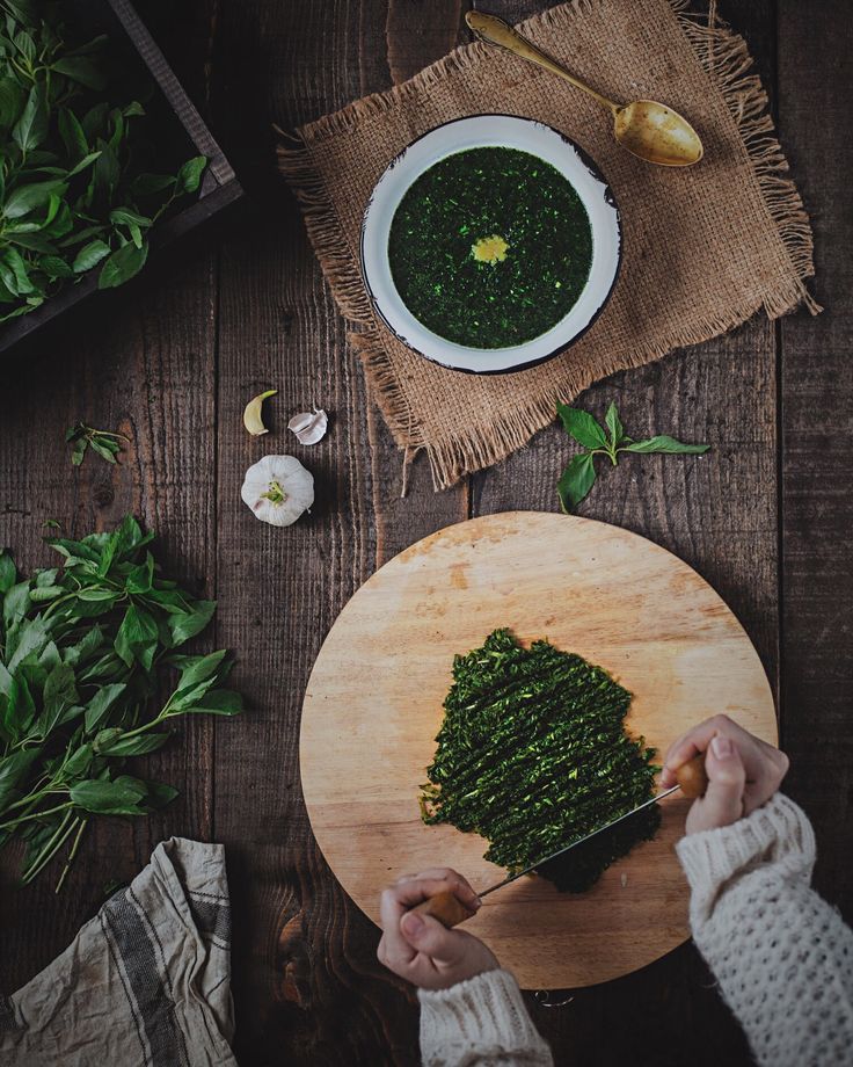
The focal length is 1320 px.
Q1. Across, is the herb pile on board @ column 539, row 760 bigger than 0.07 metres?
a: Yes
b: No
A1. a

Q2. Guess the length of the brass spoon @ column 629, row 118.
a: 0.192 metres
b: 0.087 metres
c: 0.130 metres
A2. a

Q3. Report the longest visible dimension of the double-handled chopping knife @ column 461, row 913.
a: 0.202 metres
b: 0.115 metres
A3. a

